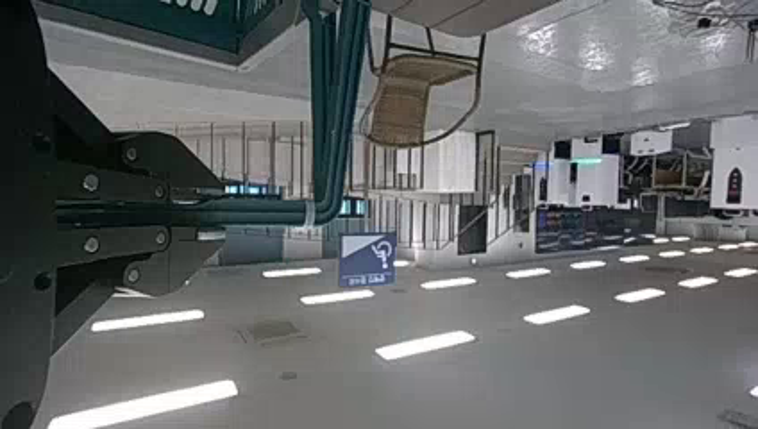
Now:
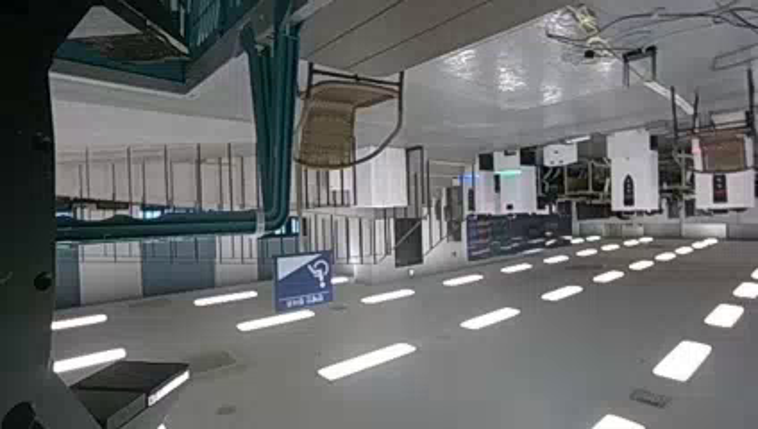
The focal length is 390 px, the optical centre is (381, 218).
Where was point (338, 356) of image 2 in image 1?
[396, 337]
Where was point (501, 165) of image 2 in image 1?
[579, 153]
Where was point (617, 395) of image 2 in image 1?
[703, 413]
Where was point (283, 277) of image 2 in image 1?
[347, 256]
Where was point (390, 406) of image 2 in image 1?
[446, 392]
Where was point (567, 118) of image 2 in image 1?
[663, 102]
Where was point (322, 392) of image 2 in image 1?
[378, 370]
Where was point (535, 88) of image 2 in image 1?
[627, 67]
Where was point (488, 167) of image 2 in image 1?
[565, 155]
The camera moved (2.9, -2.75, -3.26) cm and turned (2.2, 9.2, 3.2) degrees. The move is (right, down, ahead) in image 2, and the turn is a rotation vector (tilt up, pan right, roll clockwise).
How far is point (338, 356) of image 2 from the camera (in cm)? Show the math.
Match in image 1: (396, 337)
Lens distortion: small
With the camera's turn undone = (396, 337) rotated by (-2.2, -9.2, -3.2) degrees = (340, 355)
Parallax in x = 340 - 338 = 2 px, too small to triangulate
Estimated depth ≈ 447.2 cm
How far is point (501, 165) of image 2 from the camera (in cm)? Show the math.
Match in image 1: (579, 153)
Lens distortion: small
With the camera's turn undone = (579, 153) rotated by (-2.2, -9.2, -3.2) degrees = (502, 163)
Parallax in y = 163 - 165 = -2 px, too small to triangulate
Estimated depth ≈ 650.6 cm
